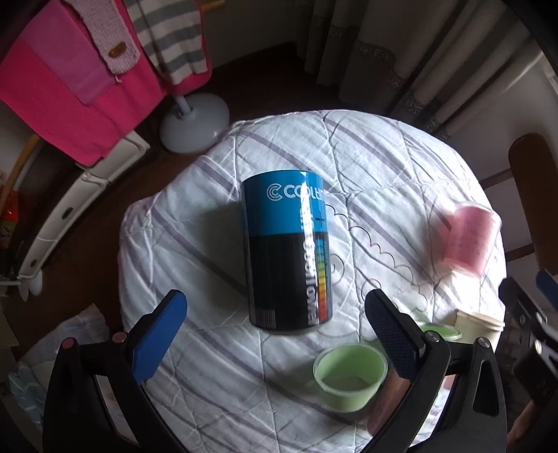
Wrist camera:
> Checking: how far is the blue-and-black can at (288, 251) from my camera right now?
13.2 cm
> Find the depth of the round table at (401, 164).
19.8 cm
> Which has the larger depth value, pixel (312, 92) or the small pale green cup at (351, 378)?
pixel (312, 92)
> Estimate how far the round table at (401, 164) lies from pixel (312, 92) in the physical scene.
98.0 cm
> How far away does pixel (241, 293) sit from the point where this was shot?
18.6 cm
